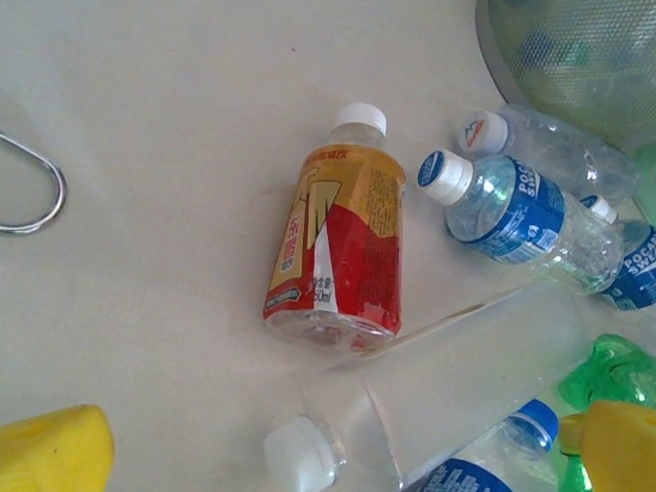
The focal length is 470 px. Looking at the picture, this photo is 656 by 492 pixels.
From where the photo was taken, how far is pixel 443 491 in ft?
0.72

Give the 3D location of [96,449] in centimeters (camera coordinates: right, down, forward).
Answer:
(-4.5, 4.0, 9.1)

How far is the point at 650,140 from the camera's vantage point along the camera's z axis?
1.345 feet

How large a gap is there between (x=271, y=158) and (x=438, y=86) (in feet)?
0.57

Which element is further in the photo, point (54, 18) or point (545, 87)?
point (545, 87)

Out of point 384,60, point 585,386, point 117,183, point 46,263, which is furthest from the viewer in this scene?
point 384,60

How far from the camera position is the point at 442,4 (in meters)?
0.41

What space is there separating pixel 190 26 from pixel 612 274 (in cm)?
31.7

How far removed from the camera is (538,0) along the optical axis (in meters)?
0.37

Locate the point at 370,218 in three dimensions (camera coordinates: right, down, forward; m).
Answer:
(0.020, -0.013, 0.219)

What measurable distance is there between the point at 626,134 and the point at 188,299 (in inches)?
15.17

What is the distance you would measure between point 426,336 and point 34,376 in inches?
6.73

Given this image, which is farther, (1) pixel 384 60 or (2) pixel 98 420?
(1) pixel 384 60

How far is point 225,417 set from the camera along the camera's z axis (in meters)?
0.22

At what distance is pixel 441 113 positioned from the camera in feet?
1.20

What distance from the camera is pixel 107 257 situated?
211mm

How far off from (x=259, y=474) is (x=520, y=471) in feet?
0.42

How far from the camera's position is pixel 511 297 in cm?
27.1

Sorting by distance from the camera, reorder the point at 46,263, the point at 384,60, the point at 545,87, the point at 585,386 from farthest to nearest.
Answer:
the point at 545,87 → the point at 384,60 → the point at 585,386 → the point at 46,263

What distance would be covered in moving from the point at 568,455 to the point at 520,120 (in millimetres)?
226

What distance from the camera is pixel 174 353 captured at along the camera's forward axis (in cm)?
21.3

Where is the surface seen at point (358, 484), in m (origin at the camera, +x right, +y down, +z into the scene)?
(0.013, 0.102, 0.199)

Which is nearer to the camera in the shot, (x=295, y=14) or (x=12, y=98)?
(x=12, y=98)
